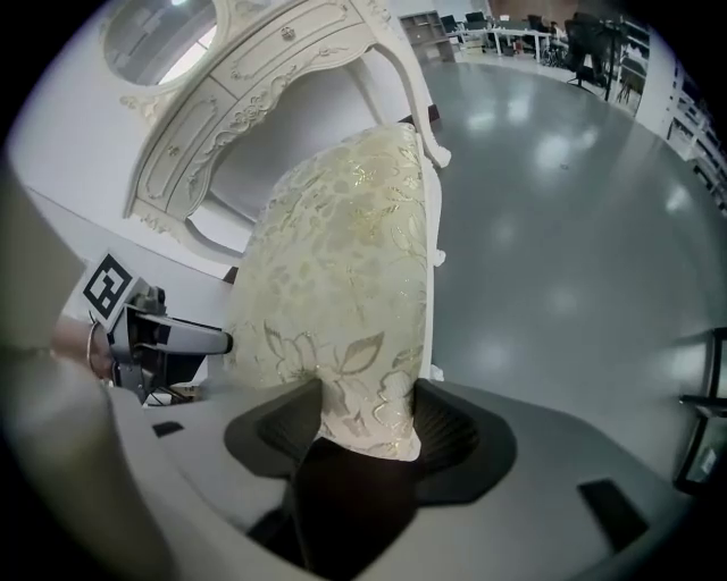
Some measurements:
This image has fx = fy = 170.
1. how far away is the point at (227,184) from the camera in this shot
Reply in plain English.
65.4 cm from the camera.
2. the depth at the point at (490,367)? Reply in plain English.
Depth: 39.1 cm.
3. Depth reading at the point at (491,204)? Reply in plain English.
It's roughly 47.9 cm from the lens.
